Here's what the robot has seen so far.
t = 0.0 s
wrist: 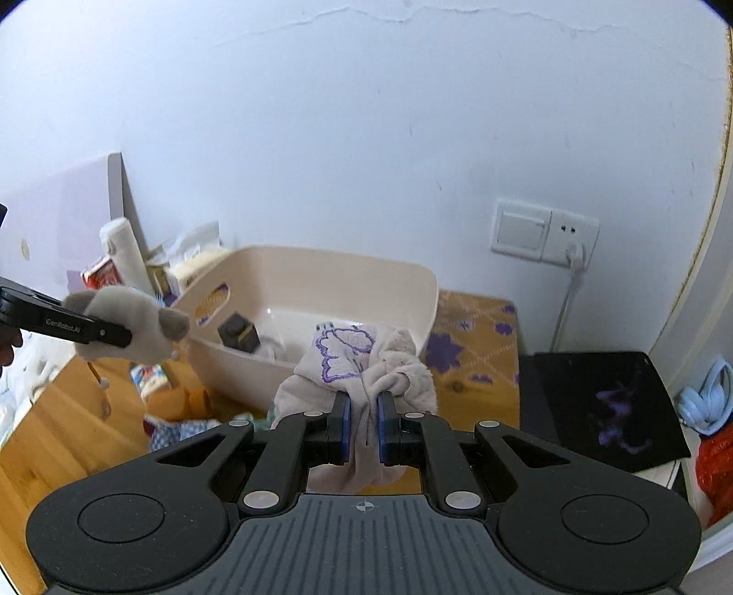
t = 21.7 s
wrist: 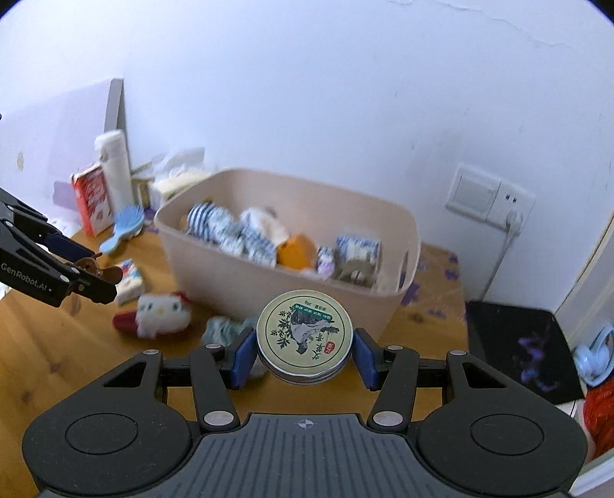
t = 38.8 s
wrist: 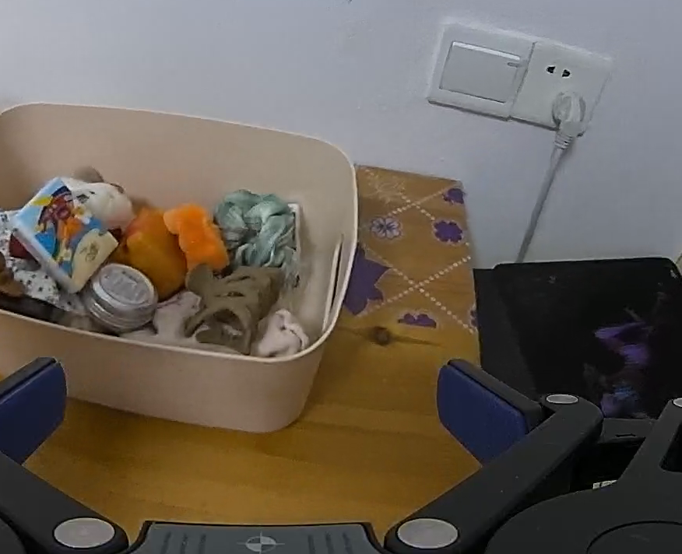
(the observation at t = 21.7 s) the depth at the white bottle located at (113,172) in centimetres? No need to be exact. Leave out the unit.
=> 43
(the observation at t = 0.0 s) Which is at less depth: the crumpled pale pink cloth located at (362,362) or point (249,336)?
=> crumpled pale pink cloth located at (362,362)
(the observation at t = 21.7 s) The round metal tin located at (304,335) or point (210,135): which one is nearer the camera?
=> round metal tin located at (304,335)
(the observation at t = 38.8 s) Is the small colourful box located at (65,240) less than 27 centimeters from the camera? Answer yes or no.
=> no
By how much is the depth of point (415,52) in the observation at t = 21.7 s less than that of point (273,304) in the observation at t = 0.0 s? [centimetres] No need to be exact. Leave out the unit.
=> 20
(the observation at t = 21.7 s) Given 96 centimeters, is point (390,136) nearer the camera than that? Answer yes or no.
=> yes
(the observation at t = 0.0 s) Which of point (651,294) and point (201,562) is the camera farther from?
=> point (651,294)
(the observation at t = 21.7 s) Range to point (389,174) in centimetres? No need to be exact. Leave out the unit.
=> 47
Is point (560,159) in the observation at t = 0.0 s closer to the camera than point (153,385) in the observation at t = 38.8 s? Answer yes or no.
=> no
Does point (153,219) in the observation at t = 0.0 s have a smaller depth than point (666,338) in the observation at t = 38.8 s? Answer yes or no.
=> no
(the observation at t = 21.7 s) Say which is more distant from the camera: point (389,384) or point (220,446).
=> point (389,384)
